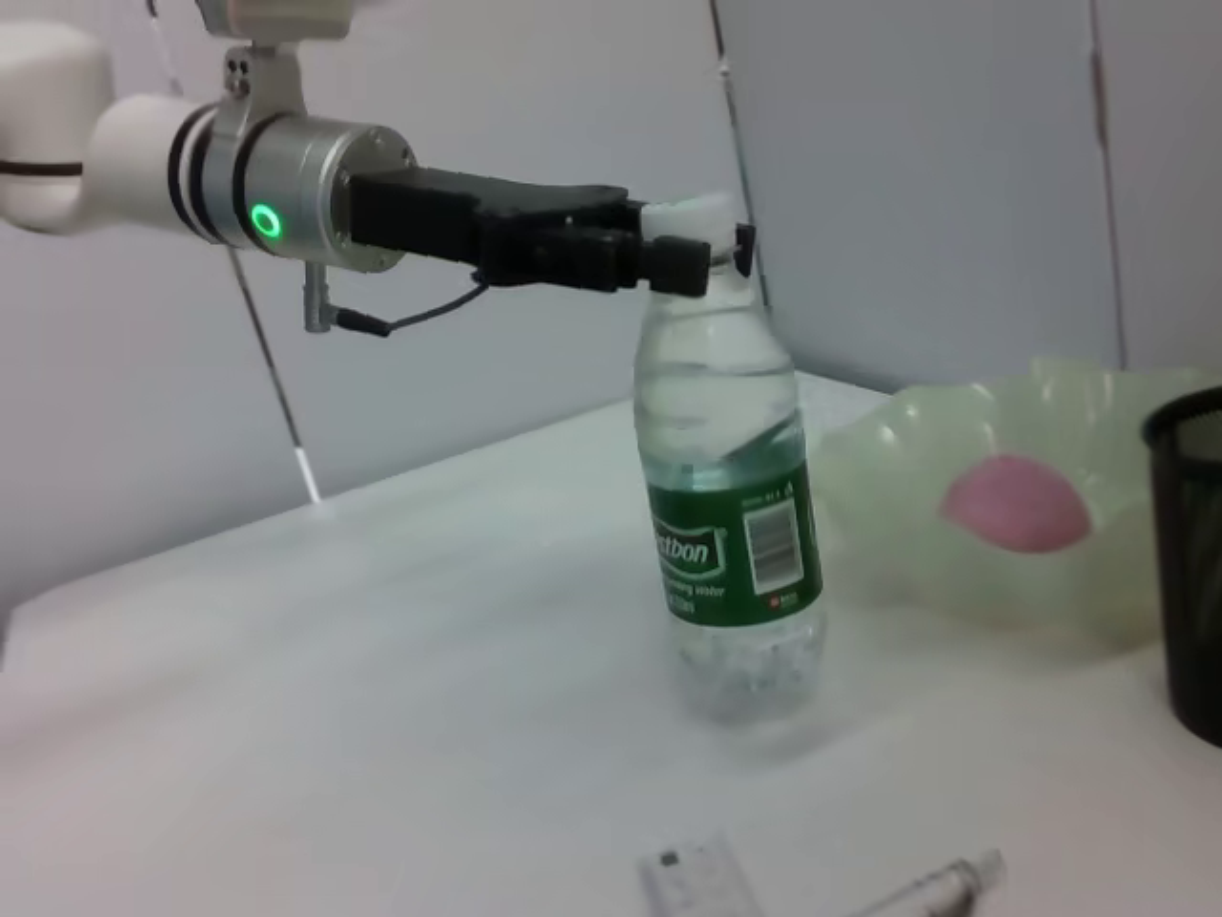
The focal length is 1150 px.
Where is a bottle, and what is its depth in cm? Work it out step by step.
Location: (718, 415)
Opposite edges: (644, 471), (804, 447)
Apparent span = √((804 - 644)² + (471 - 447)²) = 162 px
True span ≈ 6.0 cm
Depth = focal length · true span / apparent span = 1150 · 6.0 / 162 = 42.6 cm
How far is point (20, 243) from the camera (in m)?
0.763
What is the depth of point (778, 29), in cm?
82.6
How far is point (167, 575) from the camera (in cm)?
78.3
